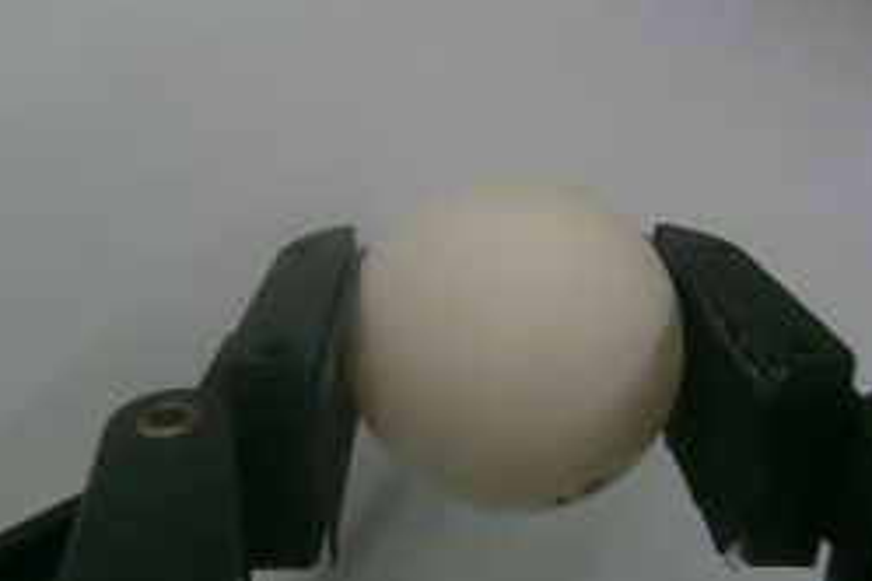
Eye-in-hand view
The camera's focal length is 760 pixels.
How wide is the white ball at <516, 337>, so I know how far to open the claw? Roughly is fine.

Close to 3 centimetres.

